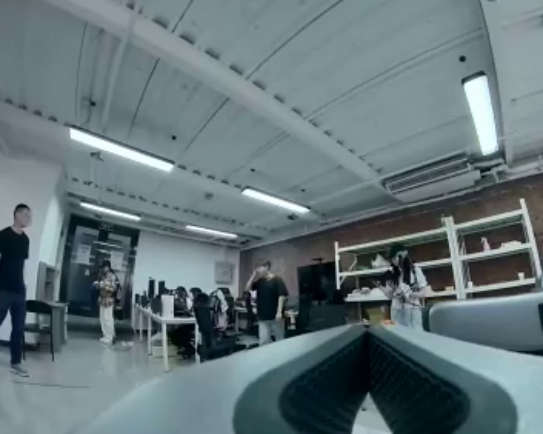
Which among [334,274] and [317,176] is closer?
[317,176]

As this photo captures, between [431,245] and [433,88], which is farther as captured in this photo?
[431,245]

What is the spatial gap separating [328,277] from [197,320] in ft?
7.936

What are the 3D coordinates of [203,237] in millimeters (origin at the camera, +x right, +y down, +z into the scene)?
(-1834, 553, 6620)

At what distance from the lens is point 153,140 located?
120.42 inches

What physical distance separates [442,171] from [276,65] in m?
2.503

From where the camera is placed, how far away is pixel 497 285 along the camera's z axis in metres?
1.796

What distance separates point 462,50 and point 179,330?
204.20 inches

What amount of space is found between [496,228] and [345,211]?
297.1cm

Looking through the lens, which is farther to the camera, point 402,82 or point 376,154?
point 376,154

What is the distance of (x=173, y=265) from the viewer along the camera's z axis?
20.654 ft

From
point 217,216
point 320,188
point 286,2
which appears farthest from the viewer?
point 217,216

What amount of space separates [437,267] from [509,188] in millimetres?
1693

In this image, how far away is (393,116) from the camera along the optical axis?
210.5cm

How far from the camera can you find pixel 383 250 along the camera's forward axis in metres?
3.636

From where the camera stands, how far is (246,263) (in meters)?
6.825

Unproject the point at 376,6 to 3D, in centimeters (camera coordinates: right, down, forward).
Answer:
(57.0, -144.8, 113.4)

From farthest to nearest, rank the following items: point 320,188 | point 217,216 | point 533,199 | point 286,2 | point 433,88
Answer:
point 217,216, point 320,188, point 533,199, point 433,88, point 286,2

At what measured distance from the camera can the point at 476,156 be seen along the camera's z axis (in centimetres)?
228.4

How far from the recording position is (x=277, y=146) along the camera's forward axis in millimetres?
2982

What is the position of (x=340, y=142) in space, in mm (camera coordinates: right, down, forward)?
(814, -939, 2719)

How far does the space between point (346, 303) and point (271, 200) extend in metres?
2.366

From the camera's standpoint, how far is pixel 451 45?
117.6 centimetres
